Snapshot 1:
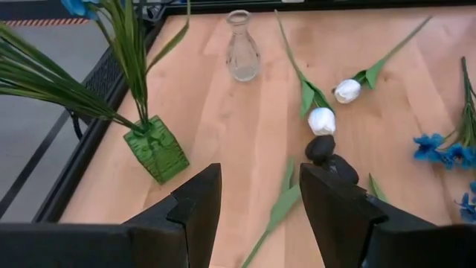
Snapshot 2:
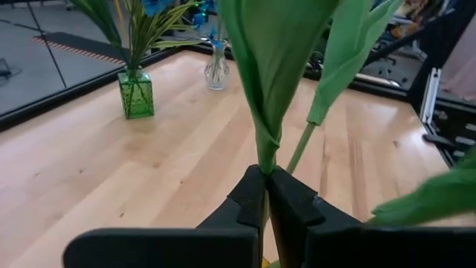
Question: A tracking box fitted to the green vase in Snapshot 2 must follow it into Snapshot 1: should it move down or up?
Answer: down

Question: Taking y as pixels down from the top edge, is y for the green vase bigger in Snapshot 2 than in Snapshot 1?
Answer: no

